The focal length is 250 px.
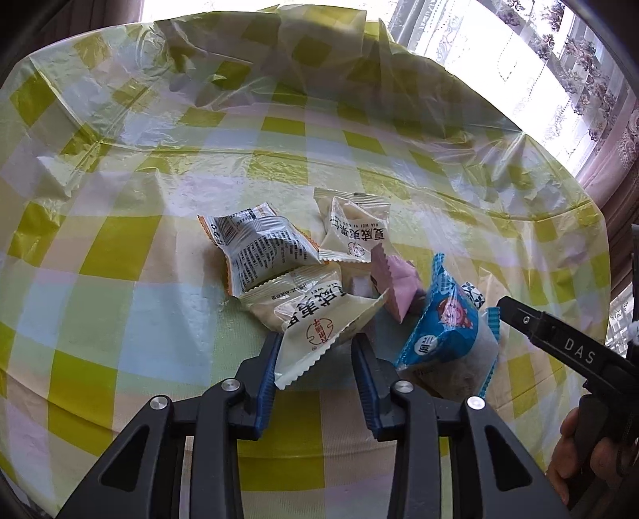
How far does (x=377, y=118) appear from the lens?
14.74 inches

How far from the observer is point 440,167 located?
33.5 centimetres

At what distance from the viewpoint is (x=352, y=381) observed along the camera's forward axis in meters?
0.126

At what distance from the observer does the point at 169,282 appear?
5.12 inches

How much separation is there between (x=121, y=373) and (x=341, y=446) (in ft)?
0.404

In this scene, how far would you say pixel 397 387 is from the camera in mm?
74

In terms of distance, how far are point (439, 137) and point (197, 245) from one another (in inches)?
18.46

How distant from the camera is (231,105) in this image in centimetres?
28.2

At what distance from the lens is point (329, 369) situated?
0.417ft

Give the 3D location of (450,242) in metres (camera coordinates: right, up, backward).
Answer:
(0.138, 0.034, -0.222)

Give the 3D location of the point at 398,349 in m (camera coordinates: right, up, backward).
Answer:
(0.052, -0.046, -0.143)

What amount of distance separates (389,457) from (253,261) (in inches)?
5.21

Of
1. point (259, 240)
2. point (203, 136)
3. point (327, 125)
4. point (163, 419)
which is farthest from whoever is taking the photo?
point (327, 125)

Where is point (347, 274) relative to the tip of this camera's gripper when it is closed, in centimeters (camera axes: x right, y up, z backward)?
(2.0, 3.6, -1.9)

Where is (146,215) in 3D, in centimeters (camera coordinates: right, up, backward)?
(-12.7, 4.5, -15.0)

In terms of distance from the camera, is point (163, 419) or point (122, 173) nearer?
point (163, 419)

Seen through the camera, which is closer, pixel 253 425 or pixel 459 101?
pixel 253 425

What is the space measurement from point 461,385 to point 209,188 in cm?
22.6

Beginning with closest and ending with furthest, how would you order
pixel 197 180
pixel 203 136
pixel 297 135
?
pixel 197 180 → pixel 203 136 → pixel 297 135

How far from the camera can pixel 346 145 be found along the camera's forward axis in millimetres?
282

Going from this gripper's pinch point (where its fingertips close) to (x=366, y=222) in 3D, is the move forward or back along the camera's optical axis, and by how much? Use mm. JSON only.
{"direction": "forward", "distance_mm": 38}

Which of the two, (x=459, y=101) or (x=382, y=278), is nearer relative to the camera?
(x=382, y=278)

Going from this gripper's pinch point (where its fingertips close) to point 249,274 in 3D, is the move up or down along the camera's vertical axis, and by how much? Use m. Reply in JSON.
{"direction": "up", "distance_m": 0.036}

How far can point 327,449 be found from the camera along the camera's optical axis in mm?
102

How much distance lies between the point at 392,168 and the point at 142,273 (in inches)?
11.29

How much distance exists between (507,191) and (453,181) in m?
0.128

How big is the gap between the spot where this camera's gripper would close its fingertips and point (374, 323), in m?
0.042
